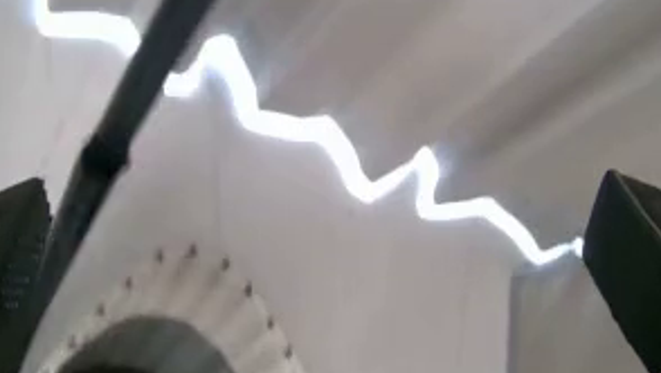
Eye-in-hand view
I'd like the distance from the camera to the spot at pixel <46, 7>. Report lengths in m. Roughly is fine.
The depth is 1.23 meters.

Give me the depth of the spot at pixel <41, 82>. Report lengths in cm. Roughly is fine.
It's about 121 centimeters away.

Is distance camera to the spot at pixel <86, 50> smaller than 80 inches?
yes

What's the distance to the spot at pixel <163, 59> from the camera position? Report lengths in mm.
About 350 millimeters from the camera.

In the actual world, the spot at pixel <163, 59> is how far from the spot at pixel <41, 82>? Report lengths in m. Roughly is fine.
Best guess: 0.96 meters.

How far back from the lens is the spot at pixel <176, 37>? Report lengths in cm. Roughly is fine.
34 centimeters or so.

